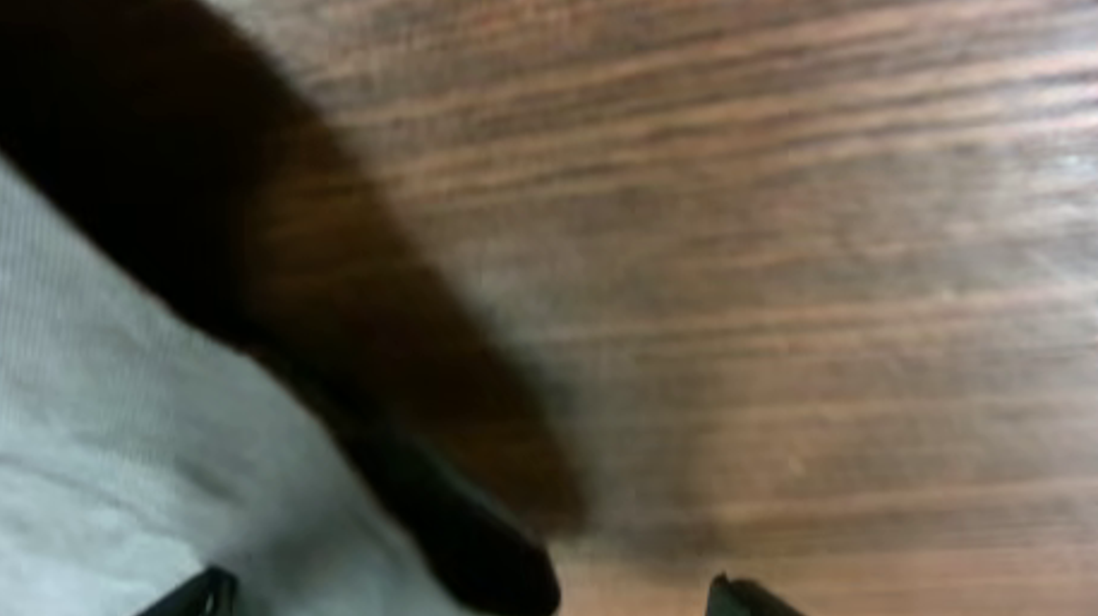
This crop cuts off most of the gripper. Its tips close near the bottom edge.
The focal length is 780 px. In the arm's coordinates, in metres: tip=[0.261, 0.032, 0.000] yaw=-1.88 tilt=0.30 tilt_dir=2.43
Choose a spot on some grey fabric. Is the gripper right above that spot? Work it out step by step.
Grey fabric: at (5, 449)
Where the gripper would land: (478, 571)
Offset right in the picture ≈ -0.055 m
Offset up in the picture ≈ 0.019 m
Picture right, in the arm's axes = (cos(yaw), sin(yaw)) = (cos(-1.88), sin(-1.88)) = (-0.304, -0.953)
Picture up, in the arm's axes = (-sin(yaw), cos(yaw)) = (0.953, -0.304)
Move = offset right × picture right + offset up × picture up = -0.055 × (-0.304, -0.953) + 0.019 × (0.953, -0.304) = (0.035, 0.047) m
Goal = tip + move = (0.261, 0.032) + (0.035, 0.047) = (0.296, 0.079) m
Length of the move = √(0.035² + 0.047²) = 0.059 m
Lined up (within 0.02 m)? 0.059 ≥ 0.02, so no
